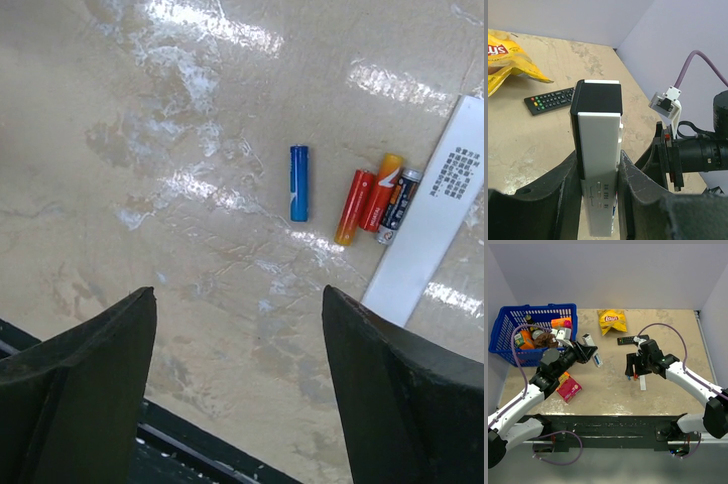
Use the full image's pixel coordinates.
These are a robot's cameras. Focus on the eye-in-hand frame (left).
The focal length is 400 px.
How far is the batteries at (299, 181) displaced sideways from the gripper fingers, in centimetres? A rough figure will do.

Right 3 centimetres.

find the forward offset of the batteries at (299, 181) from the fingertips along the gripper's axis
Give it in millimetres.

About 91 millimetres.

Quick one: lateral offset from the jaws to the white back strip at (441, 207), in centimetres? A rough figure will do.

Right 11 centimetres.

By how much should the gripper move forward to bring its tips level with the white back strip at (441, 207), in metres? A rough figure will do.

About 0.07 metres.

